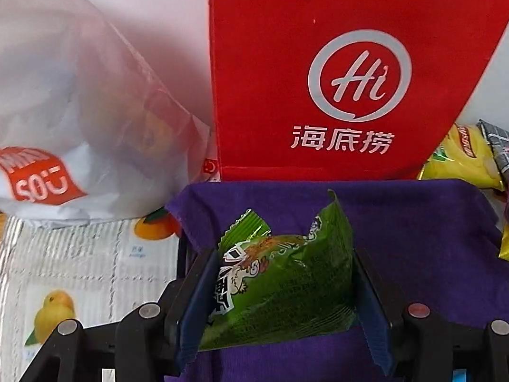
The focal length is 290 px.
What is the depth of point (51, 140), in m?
0.150
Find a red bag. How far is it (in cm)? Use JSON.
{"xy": [353, 39], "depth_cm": 18.2}
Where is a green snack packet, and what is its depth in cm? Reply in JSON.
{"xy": [281, 288], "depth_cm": 9.1}
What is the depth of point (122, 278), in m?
0.236
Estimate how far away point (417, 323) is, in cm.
6.5
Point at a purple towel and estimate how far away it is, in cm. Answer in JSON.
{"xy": [429, 239], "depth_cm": 29.8}
